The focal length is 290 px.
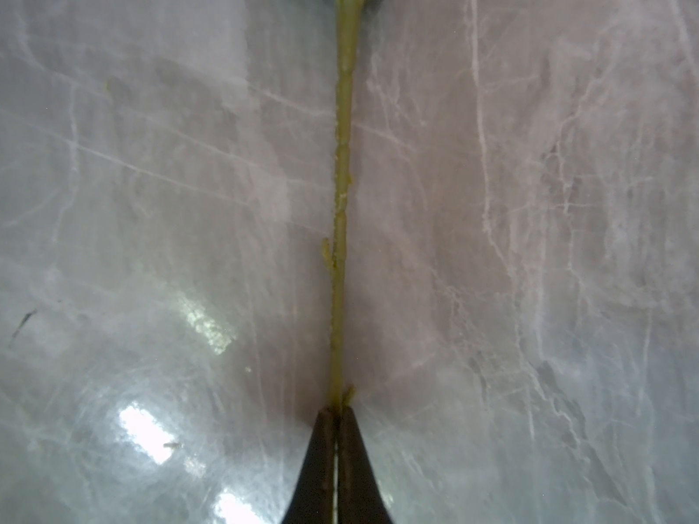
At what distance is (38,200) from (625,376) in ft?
0.679

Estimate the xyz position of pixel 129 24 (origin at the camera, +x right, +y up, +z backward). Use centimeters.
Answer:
(-6.6, 6.7, -8.4)

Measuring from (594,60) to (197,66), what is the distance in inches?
5.32

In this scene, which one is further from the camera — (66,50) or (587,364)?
(587,364)

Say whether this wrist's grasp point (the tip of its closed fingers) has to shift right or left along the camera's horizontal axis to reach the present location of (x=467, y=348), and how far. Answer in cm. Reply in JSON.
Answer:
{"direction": "right", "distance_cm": 4.7}

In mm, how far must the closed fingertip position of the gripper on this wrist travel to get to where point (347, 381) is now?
13

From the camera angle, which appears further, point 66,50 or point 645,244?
point 645,244

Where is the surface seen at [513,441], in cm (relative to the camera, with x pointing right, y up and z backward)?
(5.9, -6.1, -11.1)

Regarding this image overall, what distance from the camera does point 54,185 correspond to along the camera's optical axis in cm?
8.3

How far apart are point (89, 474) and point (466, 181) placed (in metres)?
0.151

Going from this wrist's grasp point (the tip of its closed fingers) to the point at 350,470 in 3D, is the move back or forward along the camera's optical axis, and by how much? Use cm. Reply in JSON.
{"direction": "back", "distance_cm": 2.6}

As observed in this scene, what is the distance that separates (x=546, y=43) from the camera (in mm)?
104

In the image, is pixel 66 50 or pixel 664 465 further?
pixel 664 465

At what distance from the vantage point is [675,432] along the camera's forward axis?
0.395 ft

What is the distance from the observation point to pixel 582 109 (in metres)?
0.107

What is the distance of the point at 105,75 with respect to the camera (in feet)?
0.274

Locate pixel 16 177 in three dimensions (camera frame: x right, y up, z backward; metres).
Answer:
(-0.098, 0.023, -0.081)

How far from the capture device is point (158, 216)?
0.088 metres

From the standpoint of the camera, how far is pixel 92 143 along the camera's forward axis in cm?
8.4

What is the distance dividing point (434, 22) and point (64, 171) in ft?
0.408

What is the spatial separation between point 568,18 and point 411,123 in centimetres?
6.7

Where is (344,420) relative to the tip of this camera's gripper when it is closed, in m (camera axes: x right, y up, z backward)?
(0.004, 0.006, 0.009)

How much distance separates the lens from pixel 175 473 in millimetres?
93

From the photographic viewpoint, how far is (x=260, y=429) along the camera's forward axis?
0.317 feet
